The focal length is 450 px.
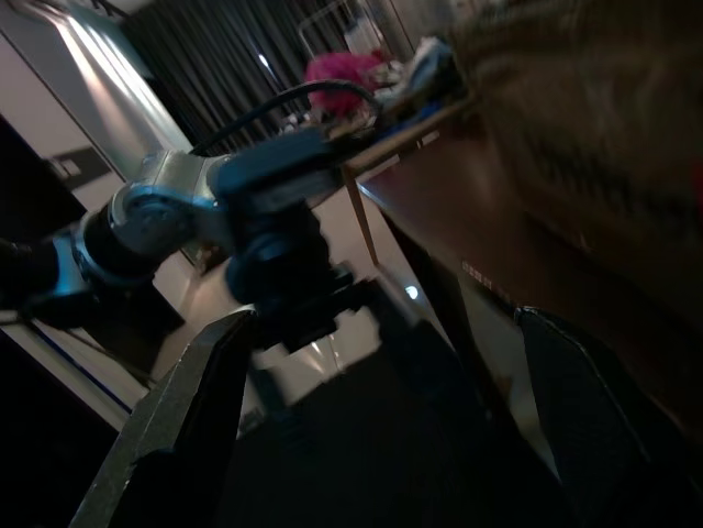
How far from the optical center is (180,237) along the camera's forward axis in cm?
32.1

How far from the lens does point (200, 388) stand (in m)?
0.075

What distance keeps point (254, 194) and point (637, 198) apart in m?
0.194

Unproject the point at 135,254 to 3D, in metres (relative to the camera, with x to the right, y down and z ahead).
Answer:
(-0.161, -0.001, 0.328)

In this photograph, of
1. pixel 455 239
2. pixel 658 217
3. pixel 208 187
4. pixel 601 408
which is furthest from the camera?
pixel 455 239

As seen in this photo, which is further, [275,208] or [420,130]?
[420,130]

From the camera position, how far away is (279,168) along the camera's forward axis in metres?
0.232

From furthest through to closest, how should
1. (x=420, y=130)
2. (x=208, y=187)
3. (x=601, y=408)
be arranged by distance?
(x=420, y=130) → (x=208, y=187) → (x=601, y=408)

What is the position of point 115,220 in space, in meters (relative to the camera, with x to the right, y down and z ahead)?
(-0.168, -0.025, 0.312)

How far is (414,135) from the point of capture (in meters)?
0.888

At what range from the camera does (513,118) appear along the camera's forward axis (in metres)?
0.308

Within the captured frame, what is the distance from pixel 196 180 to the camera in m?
0.305

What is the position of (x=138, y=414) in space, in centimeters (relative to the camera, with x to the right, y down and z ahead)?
(-3.6, 2.7, 7.4)

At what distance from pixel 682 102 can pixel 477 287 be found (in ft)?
0.631

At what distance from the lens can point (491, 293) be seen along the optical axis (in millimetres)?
311

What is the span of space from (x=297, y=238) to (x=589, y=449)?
0.206 m

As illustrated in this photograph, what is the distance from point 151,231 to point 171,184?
0.132ft

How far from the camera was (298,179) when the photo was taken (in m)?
0.236

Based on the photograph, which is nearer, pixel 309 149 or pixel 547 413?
pixel 547 413

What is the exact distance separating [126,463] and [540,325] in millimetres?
83

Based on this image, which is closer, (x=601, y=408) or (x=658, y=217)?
(x=601, y=408)

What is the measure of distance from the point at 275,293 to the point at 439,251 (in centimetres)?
17.6

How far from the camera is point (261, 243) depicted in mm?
268
